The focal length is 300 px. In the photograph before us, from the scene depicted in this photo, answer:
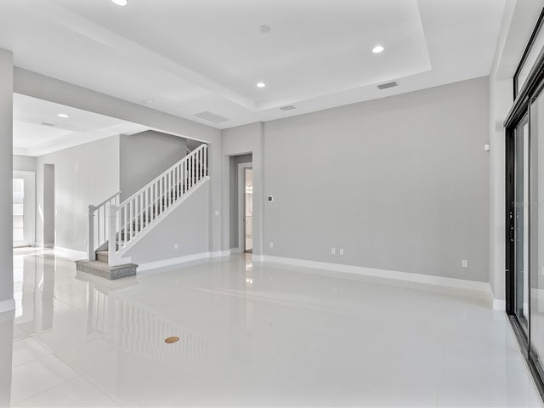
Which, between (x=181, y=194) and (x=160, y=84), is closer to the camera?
(x=160, y=84)

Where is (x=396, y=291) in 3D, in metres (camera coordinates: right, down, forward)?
(1.91, 1.35, 4.54)

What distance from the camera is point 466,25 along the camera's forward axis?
318 centimetres

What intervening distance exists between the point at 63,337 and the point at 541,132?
4740mm

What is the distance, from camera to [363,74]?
15.5 ft

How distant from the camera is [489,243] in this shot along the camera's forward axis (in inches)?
175

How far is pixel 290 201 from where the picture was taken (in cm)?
663

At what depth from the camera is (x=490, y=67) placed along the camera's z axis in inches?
165

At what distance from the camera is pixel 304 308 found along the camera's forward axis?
383 cm

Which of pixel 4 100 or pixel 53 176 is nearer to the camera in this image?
pixel 4 100

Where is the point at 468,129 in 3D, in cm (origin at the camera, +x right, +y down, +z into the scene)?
(309, -117, 465)

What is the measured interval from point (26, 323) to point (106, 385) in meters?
1.93

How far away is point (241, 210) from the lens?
326 inches

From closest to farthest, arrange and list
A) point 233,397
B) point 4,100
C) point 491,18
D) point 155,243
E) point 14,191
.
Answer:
point 233,397 < point 491,18 < point 4,100 < point 155,243 < point 14,191

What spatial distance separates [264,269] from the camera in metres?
6.11

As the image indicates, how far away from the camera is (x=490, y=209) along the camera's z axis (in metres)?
4.39

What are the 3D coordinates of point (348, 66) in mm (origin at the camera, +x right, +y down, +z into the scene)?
(1154, -2082, 4488)

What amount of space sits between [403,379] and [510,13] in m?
3.23

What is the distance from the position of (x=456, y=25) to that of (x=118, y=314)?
5.07 metres

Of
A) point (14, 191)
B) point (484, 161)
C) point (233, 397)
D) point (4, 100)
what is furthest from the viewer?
point (14, 191)

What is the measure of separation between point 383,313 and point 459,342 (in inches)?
35.9

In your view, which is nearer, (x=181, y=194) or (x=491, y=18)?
(x=491, y=18)

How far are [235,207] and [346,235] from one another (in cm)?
345
